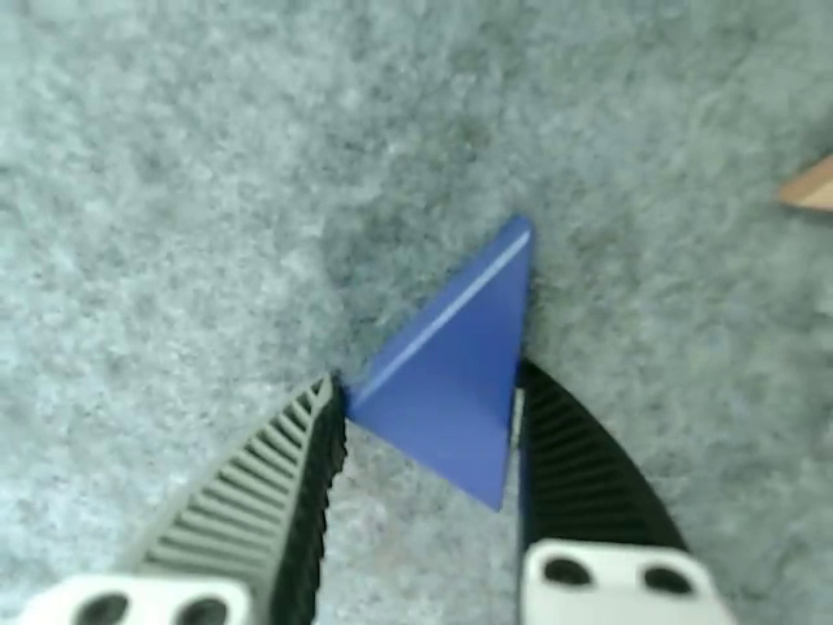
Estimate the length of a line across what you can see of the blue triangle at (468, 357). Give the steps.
Physical size ≈ 2.6 cm
Edge pixels: (383, 348), (516, 363)
Size in the image = √((516 - 383)² + (363 - 348)²) = 134 px
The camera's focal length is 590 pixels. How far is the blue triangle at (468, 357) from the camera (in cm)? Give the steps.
Depth = focal length × physical size / size in the image = 590 × 2.6 / 134 = 11.4 cm
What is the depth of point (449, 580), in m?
0.15
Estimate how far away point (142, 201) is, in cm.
10.6
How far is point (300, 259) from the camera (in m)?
0.11
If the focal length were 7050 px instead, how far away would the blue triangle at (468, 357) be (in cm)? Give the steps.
Depth = focal length × physical size / size in the image = 7050 × 2.6 / 134 = 136.8 cm
